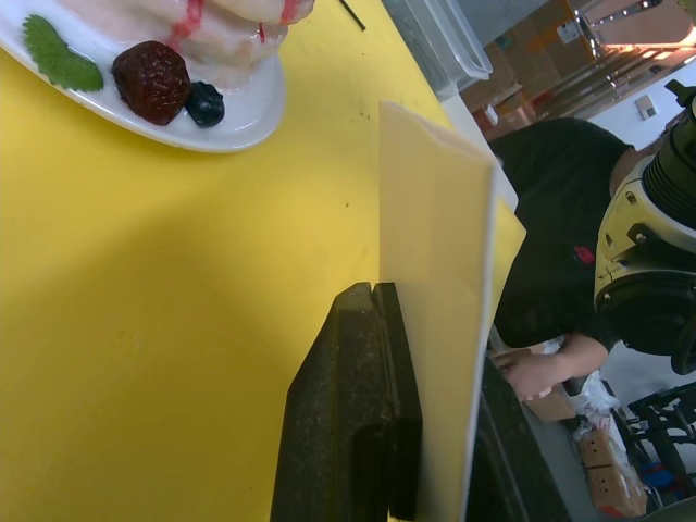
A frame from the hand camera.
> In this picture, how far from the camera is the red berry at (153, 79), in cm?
From the lens, the red berry at (153, 79) is about 10.7 centimetres away.
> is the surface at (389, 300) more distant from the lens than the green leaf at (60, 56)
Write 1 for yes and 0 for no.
0
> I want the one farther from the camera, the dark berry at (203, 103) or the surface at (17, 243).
Seen from the camera, of the dark berry at (203, 103) and the surface at (17, 243) the further one is the dark berry at (203, 103).
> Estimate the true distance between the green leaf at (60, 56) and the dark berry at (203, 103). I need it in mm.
The actual distance between the green leaf at (60, 56) and the dark berry at (203, 103) is close to 35 millimetres.
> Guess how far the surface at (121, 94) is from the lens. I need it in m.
From where the picture was taken, the surface at (121, 94) is about 0.109 metres away.
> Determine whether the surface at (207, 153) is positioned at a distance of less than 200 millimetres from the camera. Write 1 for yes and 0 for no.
1
